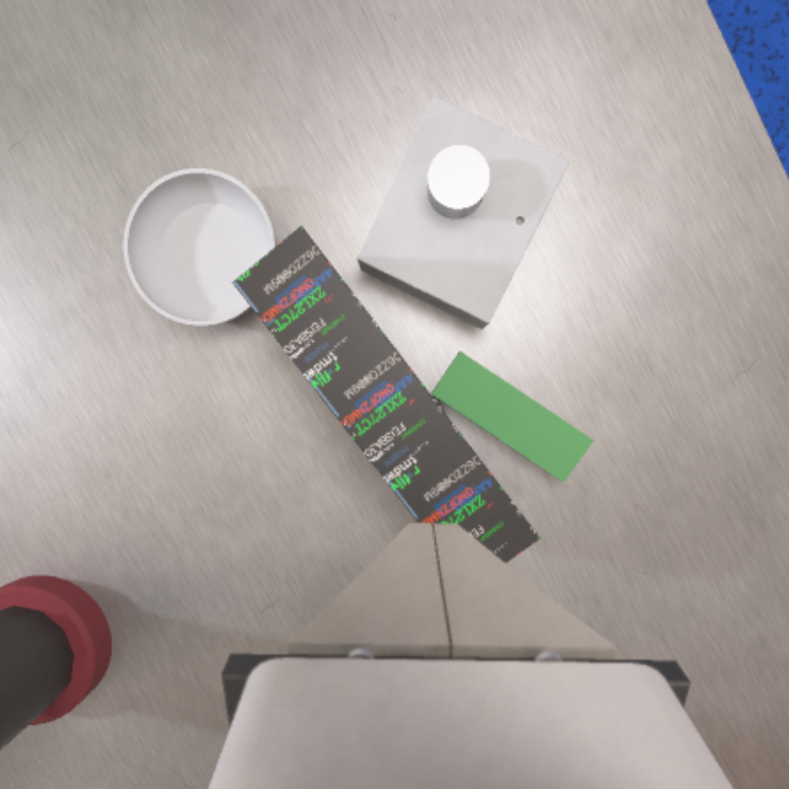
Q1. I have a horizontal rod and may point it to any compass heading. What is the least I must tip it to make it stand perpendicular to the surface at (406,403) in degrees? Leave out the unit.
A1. 90

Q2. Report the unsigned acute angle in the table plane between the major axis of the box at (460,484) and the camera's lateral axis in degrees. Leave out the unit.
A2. 52

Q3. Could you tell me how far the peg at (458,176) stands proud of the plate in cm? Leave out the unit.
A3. 1.5

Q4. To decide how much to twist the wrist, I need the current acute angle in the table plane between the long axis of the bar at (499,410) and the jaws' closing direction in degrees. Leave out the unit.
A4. 33

